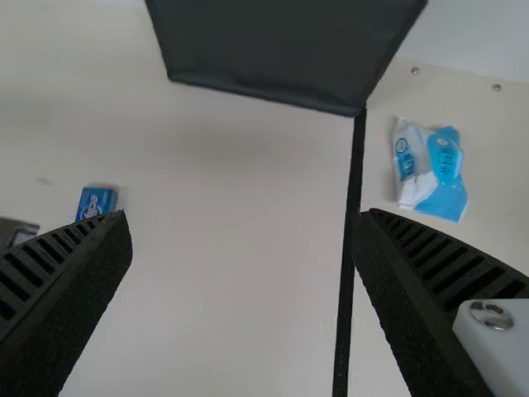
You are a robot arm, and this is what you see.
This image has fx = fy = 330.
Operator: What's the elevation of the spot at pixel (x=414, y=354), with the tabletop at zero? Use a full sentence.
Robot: The spot at pixel (x=414, y=354) is 339 mm above the tabletop.
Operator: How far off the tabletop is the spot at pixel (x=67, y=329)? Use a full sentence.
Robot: The spot at pixel (x=67, y=329) is 330 mm above the tabletop.
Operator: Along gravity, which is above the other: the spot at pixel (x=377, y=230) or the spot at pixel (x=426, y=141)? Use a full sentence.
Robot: The one that's higher is the spot at pixel (x=377, y=230).
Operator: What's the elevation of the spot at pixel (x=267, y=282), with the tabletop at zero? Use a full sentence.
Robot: Measured up from the tabletop, the spot at pixel (x=267, y=282) is at 0 mm.
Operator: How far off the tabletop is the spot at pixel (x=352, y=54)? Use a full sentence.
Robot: Measured up from the tabletop, the spot at pixel (x=352, y=54) is at 112 mm.
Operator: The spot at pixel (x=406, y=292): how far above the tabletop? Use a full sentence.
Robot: The spot at pixel (x=406, y=292) is 339 mm above the tabletop.
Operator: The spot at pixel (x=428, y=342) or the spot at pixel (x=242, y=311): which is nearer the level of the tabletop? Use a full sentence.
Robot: Of the spot at pixel (x=428, y=342) and the spot at pixel (x=242, y=311), the spot at pixel (x=242, y=311) is lower.
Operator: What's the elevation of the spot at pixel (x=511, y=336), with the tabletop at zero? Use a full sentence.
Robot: Relative to the tabletop, the height of the spot at pixel (x=511, y=336) is 357 mm.
